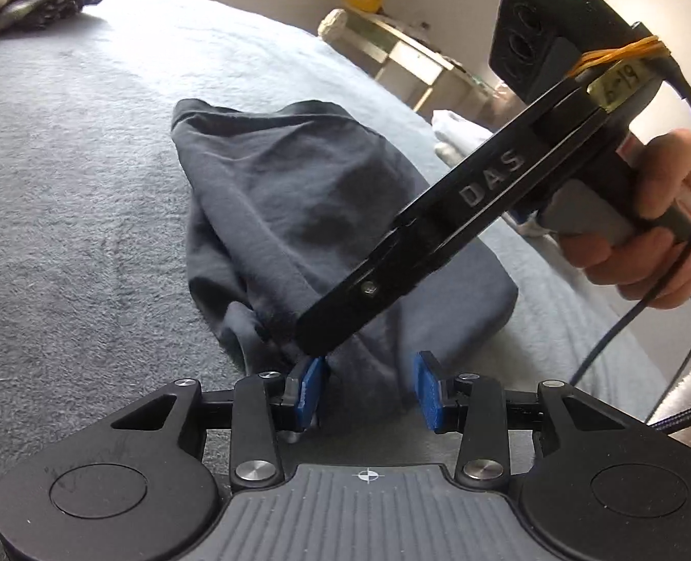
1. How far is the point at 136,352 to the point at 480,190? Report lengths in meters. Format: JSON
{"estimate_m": 0.150}
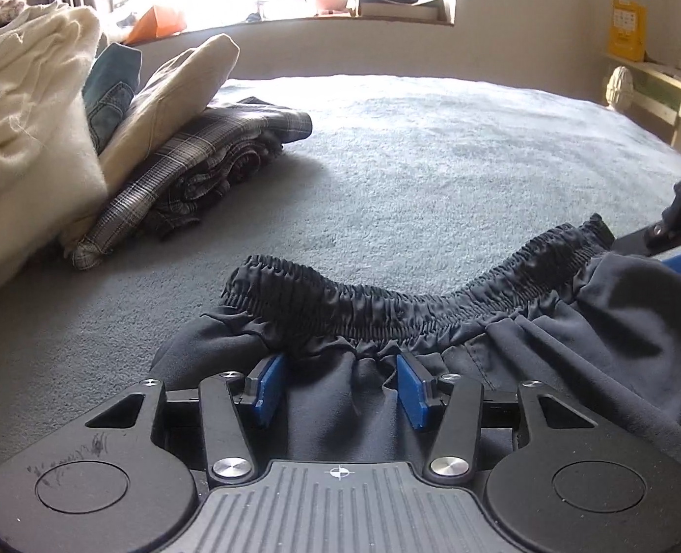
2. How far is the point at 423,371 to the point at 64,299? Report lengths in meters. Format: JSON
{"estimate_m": 0.239}
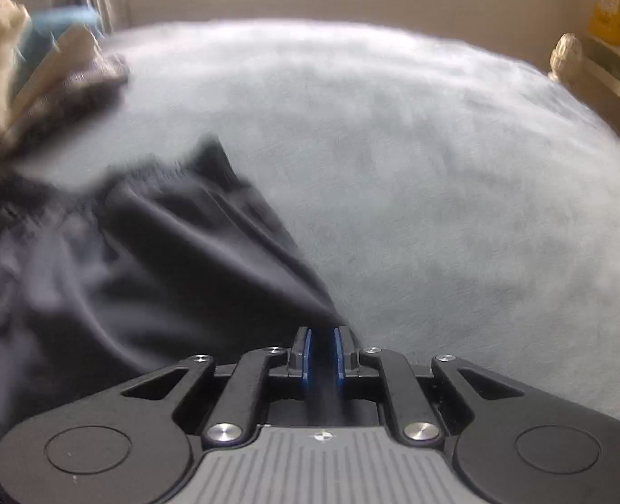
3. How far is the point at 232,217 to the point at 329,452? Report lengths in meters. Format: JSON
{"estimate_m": 0.132}
